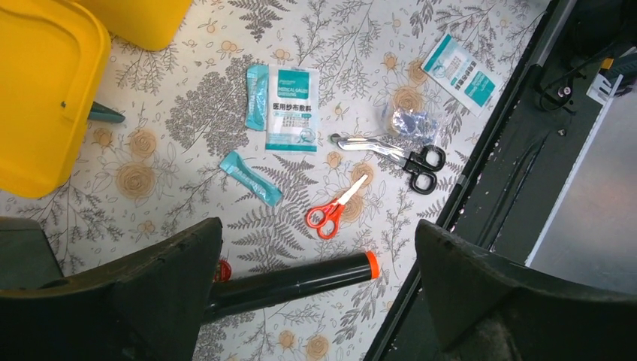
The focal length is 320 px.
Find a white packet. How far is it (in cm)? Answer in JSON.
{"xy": [293, 82], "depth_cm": 37.1}
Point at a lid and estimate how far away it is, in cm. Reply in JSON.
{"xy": [56, 40], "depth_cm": 24.7}
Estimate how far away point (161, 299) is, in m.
0.093
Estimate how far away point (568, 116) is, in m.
0.437
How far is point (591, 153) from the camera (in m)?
0.447
